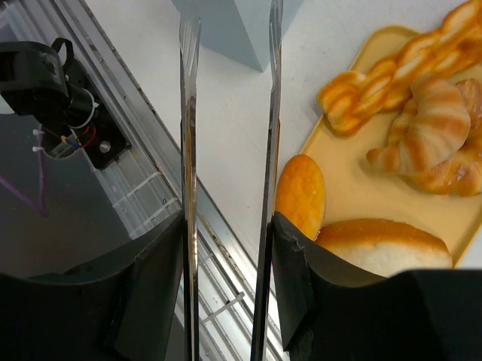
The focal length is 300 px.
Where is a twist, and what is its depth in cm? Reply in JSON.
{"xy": [392, 75], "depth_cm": 34.8}
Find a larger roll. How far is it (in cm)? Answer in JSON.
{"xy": [384, 242], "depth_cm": 30.1}
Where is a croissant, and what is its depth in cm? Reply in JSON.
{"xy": [425, 131], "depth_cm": 29.4}
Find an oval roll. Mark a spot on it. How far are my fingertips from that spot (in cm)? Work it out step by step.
Where the fingertips would meet: at (228, 217), depth: about 14.9 cm
Oval roll: at (300, 195), depth: about 33.9 cm
Forward = object depth - fingertip depth = 33.9 - 14.9 = 19.0 cm
Right of the fingertips: about 7.5 cm
Down from the fingertips: about -0.5 cm
Distance = sqrt(forward^2 + right^2 + down^2) = sqrt(19.0^2 + 7.5^2 + (-0.5)^2) = 20.4 cm
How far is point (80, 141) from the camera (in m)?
0.474
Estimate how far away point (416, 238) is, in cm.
30.5
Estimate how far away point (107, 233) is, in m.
0.459
